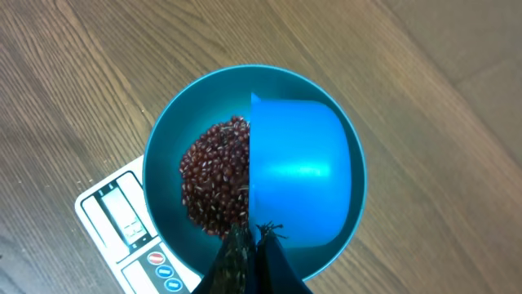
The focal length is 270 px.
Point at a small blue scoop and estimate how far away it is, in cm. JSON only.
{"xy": [299, 154], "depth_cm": 11.1}
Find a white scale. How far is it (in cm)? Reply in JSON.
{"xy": [151, 273], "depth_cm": 24.0}
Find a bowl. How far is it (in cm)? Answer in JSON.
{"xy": [213, 99], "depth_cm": 23.0}
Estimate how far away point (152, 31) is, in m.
0.313
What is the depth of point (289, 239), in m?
0.119
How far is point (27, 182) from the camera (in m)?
0.253
